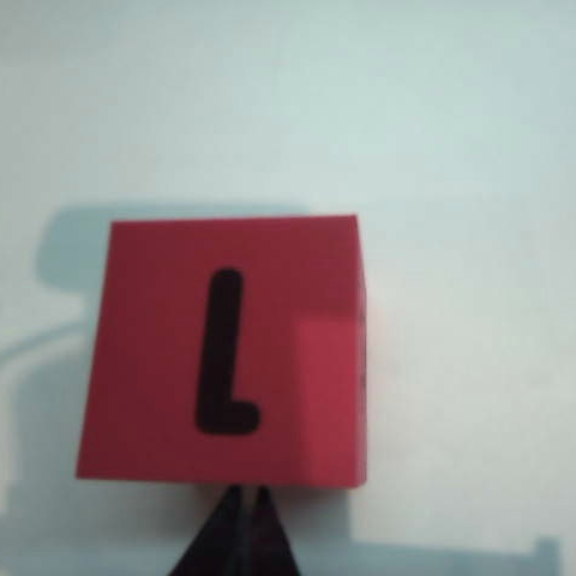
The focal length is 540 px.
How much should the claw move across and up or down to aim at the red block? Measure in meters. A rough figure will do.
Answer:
Left 0.00 m, then up 0.02 m
